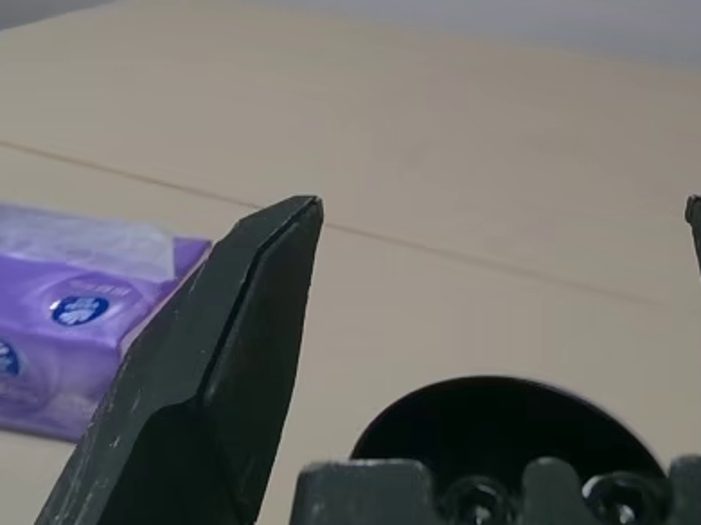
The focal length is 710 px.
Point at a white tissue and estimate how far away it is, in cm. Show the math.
Location: (110, 247)
Endpoints: (61, 261), (68, 217)
Apparent size = sqrt((68 - 61)^2 + (261 - 217)^2) = 45 px
True size: about 2.2 cm
Distance = focal length * true size / apparent size = 710 * 2.2 / 45 = 34.7 cm
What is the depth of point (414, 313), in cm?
43.9
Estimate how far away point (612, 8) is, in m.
1.27
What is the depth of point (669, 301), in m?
0.47
